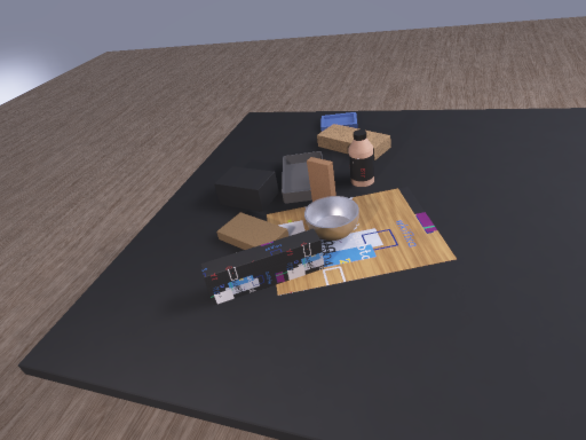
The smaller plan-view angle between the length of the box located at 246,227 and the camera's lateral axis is 37 deg.
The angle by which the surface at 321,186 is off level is 90 deg.
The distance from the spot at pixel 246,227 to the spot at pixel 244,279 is 18 centimetres.
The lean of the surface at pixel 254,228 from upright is 90 deg.
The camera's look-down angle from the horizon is 36 deg.
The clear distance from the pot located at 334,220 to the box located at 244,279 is 3 centimetres.
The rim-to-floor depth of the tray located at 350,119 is 1 centimetre.
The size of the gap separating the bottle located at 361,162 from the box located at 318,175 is 9 centimetres.
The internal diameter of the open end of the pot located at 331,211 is 10 centimetres.
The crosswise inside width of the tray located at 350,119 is 7 centimetres.
